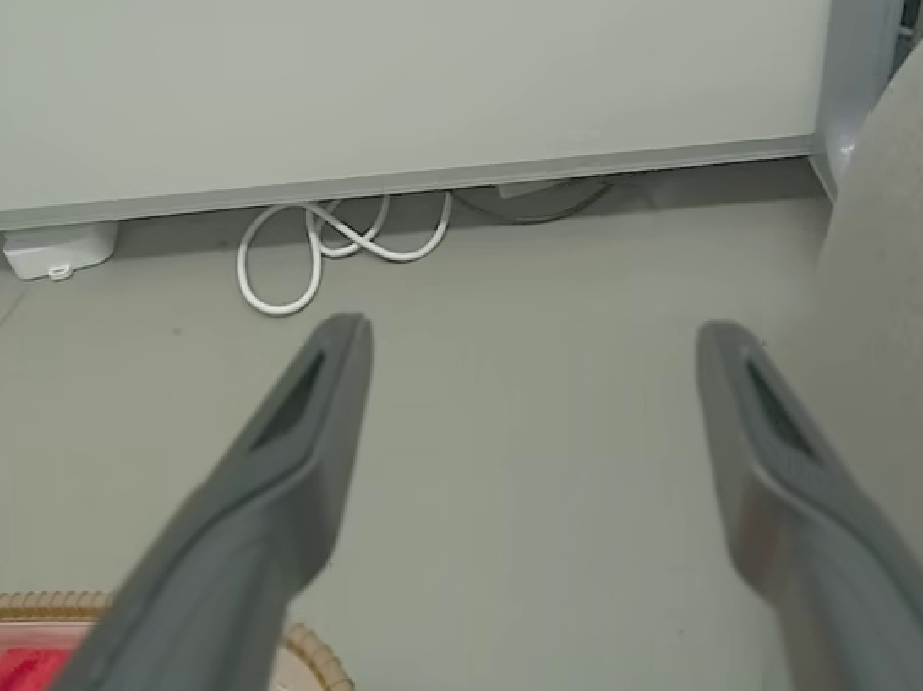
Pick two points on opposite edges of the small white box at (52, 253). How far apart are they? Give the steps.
Physical size ≈ 9.8 cm
Endpoints: (6, 259), (114, 247)
Apparent size = sqrt((114 - 6)^2 + (259 - 247)^2) = 109 px
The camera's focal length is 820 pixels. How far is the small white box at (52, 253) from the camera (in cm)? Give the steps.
Depth = focal length * physical size / apparent size = 820 * 9.8 / 109 = 73.7 cm
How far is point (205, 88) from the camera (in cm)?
64.6
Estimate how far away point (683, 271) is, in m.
0.70
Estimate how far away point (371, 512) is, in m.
0.55
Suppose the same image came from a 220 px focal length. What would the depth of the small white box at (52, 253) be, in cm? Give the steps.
Depth = focal length * physical size / apparent size = 220 * 9.8 / 109 = 19.8 cm
